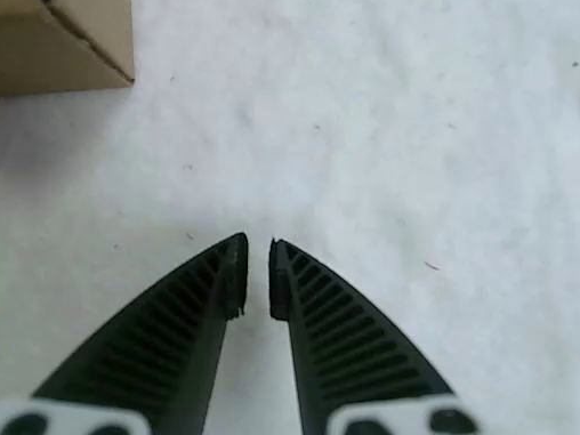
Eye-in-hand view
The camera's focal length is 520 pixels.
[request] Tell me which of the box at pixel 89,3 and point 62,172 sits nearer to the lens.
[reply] box at pixel 89,3
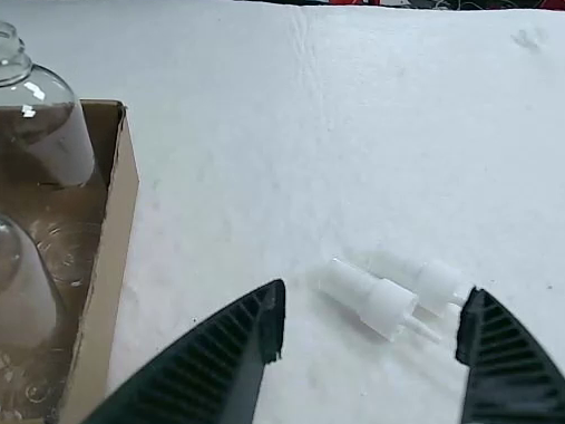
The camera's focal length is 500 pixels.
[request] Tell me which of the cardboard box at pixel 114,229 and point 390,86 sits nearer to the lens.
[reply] cardboard box at pixel 114,229
